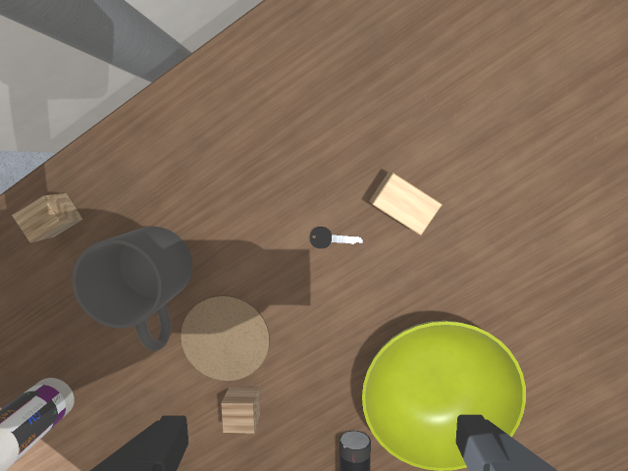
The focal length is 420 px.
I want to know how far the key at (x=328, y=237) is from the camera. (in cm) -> The depth is 42.5 cm.
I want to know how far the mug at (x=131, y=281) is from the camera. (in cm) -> The depth is 44.2 cm.
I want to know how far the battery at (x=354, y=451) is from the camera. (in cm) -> The depth is 42.9 cm.
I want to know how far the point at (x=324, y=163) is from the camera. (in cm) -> The depth is 41.6 cm.
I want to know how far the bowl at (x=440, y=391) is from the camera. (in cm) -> The depth is 44.4 cm.
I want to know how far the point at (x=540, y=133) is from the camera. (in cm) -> The depth is 40.1 cm.
